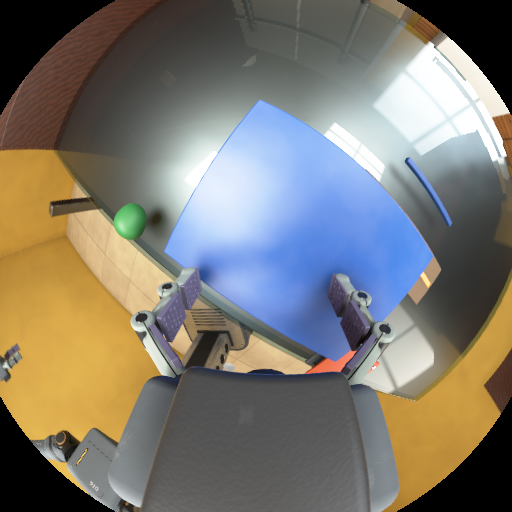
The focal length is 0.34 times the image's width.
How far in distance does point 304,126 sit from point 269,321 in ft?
0.55

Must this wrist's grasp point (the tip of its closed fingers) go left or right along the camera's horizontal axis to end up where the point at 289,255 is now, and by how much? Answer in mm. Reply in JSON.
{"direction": "right", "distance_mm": 19}

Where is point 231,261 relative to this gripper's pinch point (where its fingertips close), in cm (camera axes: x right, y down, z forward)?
(-2.7, -1.7, 0.5)

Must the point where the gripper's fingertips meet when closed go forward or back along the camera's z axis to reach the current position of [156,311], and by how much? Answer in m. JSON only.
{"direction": "back", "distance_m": 0.050}

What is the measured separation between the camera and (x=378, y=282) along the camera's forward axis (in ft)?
0.43

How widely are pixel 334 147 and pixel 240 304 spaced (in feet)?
0.50

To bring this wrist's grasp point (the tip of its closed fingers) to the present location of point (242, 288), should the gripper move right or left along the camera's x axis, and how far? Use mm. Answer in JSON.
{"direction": "left", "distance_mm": 19}

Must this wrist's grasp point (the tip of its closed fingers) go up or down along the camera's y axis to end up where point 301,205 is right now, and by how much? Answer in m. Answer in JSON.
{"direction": "up", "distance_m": 0.059}

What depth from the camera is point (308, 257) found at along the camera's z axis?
0.13m

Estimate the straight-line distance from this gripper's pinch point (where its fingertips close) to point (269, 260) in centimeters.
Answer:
1.8

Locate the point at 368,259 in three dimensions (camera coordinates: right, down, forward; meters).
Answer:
(0.094, 0.003, 0.126)

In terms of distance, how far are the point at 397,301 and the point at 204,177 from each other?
212mm

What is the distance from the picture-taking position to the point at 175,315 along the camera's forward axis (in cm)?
9.7

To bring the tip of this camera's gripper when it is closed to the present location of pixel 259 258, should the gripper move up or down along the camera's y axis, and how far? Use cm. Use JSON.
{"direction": "up", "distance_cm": 1.9}

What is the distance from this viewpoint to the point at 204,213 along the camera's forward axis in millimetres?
134

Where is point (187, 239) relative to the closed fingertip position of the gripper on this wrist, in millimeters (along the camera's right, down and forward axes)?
(-66, -35, 4)

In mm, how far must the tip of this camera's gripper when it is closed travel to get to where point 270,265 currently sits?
14

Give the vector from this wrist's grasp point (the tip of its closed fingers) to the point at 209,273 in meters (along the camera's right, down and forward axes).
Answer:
(-0.048, -0.006, 0.010)

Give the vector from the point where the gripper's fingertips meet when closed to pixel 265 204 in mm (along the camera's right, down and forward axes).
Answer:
(0, -59, -12)

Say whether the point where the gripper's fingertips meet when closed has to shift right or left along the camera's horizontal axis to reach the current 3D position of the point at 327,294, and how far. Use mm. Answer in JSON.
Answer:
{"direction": "right", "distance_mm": 53}
